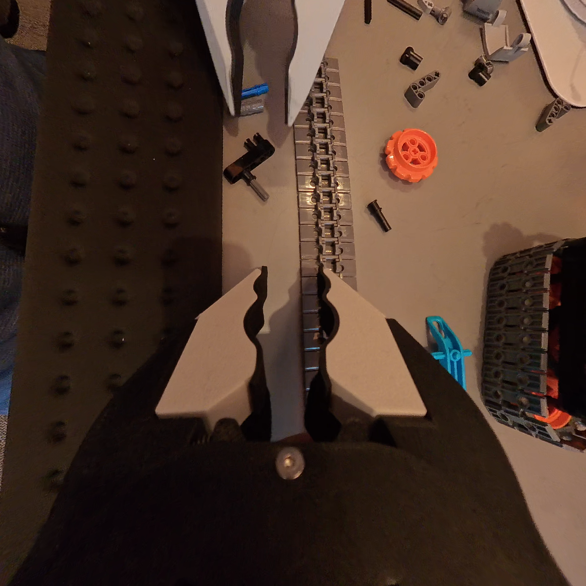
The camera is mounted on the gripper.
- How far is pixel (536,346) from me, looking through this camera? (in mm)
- about 145 millimetres
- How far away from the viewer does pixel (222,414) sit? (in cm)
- about 6.4 centimetres
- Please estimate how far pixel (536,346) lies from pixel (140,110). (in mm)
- about 270 millimetres
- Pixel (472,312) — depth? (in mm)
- about 181 millimetres
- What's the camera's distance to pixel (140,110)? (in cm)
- about 14.3 centimetres
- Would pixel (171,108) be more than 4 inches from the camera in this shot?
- yes
